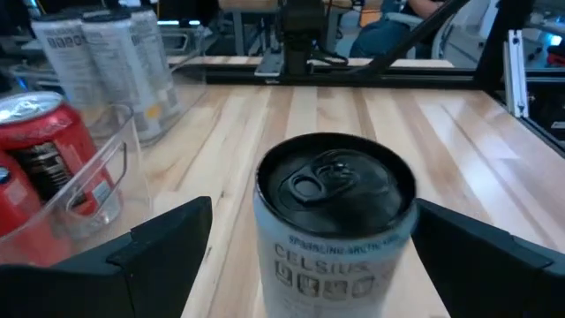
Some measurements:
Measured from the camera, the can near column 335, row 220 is 8.4 centimetres away.
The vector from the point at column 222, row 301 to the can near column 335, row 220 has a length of 17.7 centimetres.
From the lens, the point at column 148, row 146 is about 40.1 centimetres away.
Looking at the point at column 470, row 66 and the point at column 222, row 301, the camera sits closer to the point at column 222, row 301.
